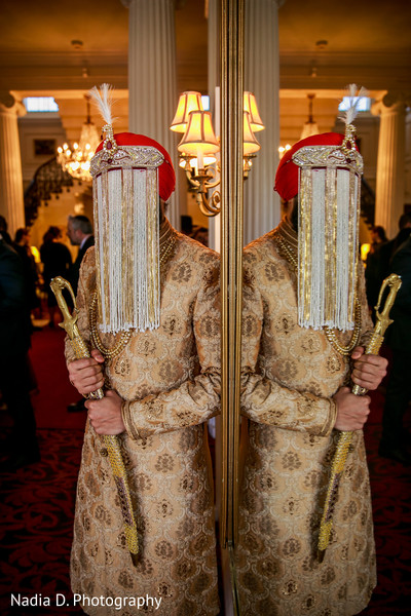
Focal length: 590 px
Input: distance camera the pearl tassel veil at (x=125, y=228)
Round it.
Output: 1.6 metres or so.
Input: How about the pearl tassel veil at (x=125, y=228), does it exceed 0.1 metres across? Reply YES or NO.
Output: YES
Input: Give the true size of the pearl tassel veil at (x=125, y=228) along its longest axis. Round it.
Output: It comes to about 0.7 metres.
